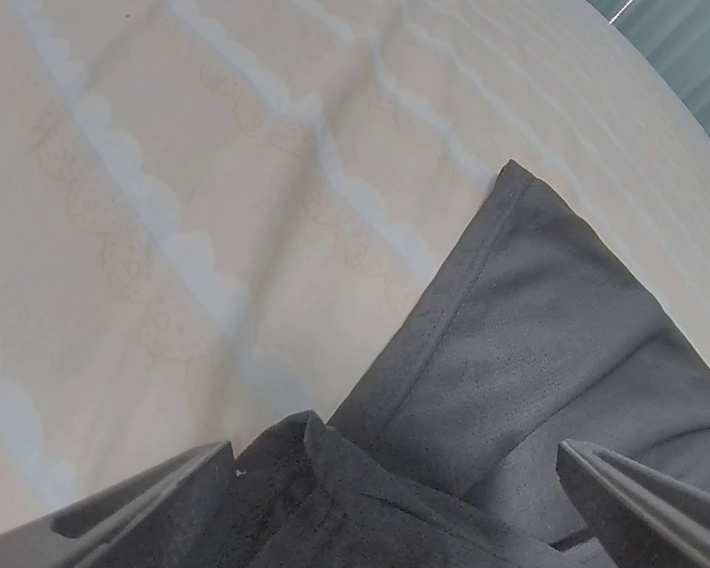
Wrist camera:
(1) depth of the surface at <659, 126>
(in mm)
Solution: 418 mm
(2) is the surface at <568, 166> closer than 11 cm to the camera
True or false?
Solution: false
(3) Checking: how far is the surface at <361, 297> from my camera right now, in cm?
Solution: 13.5 cm
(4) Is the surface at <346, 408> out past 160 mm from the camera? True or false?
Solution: false
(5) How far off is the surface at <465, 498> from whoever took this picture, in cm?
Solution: 10.5 cm
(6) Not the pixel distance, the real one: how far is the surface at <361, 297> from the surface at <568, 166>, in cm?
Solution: 20.6 cm
